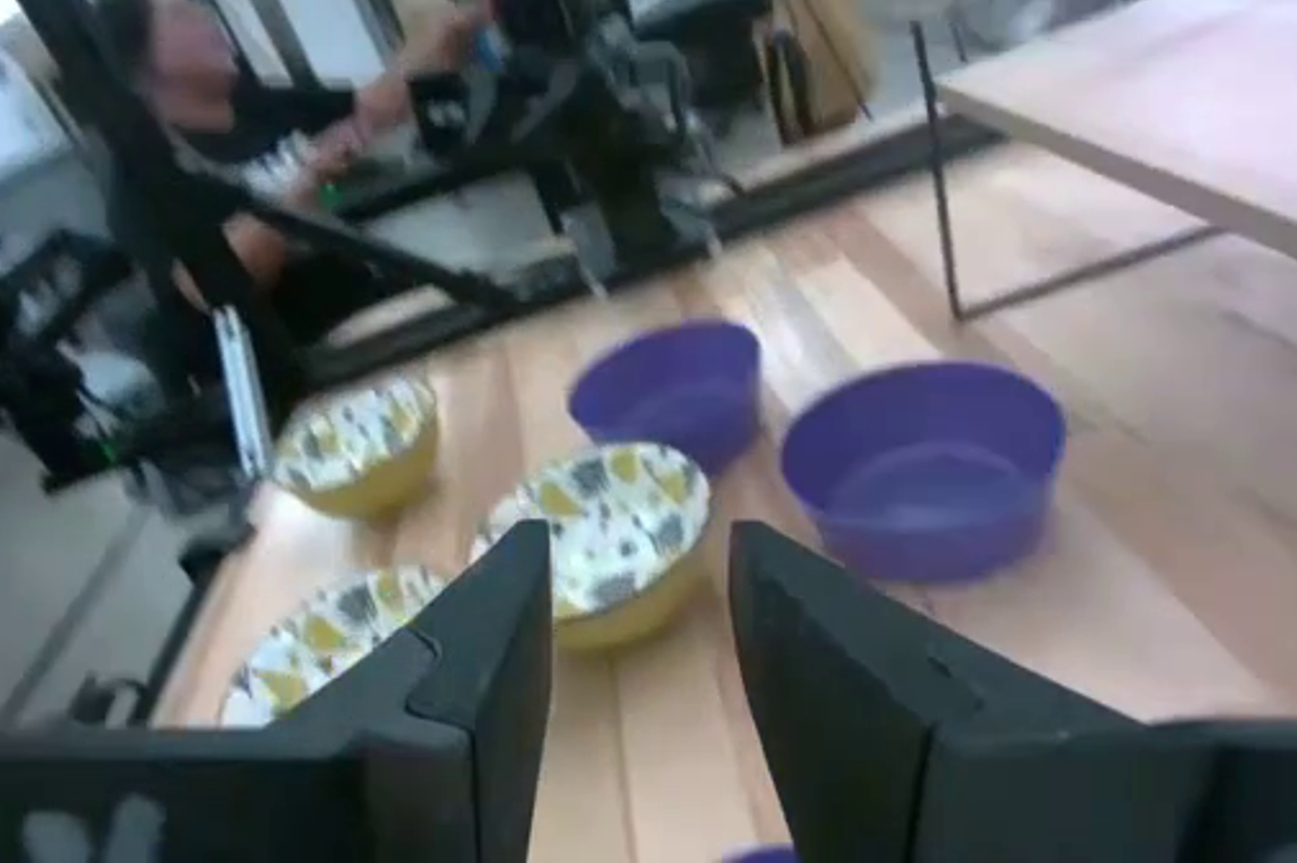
The physical width of the top patterned bowl at 360,489 comes out to 117 millimeters.
Of the top patterned bowl at 360,489 and the blue bowl at 920,455, nearest the camera position is the blue bowl.
